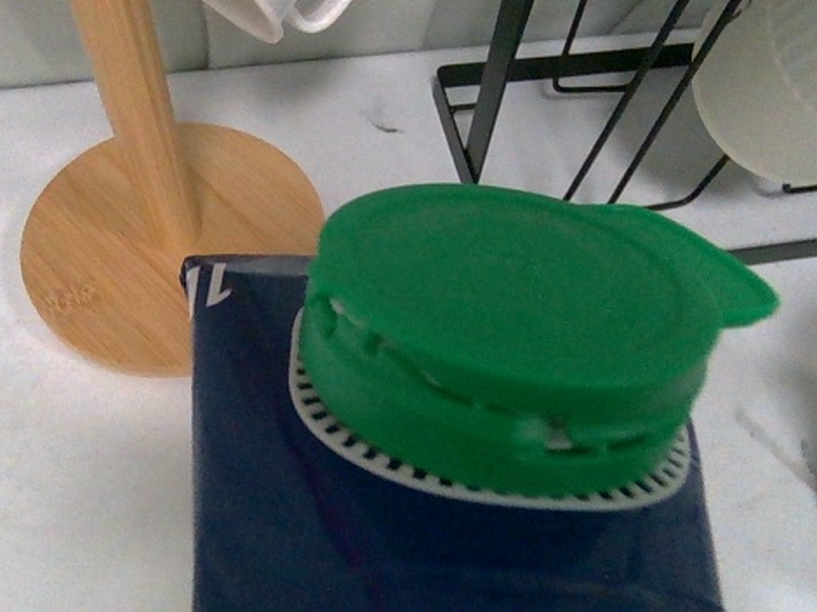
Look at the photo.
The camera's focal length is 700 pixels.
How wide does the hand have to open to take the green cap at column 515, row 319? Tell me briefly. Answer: The breadth of the green cap at column 515, row 319 is about 3.6 centimeters.
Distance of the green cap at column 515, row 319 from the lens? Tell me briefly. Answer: In camera coordinates, the green cap at column 515, row 319 has a depth of 6.0 centimeters.
